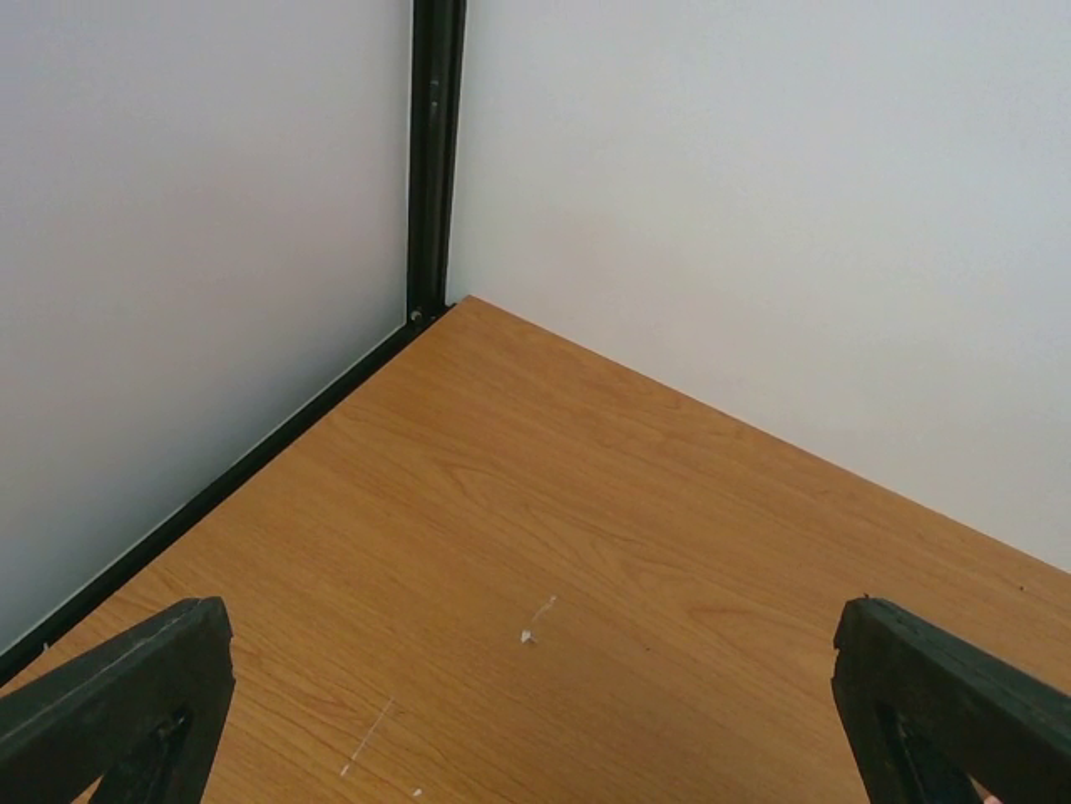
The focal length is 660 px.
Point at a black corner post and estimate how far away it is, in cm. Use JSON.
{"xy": [432, 24], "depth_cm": 49.5}
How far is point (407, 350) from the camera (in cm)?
58.5
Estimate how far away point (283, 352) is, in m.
0.537
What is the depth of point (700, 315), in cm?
55.1
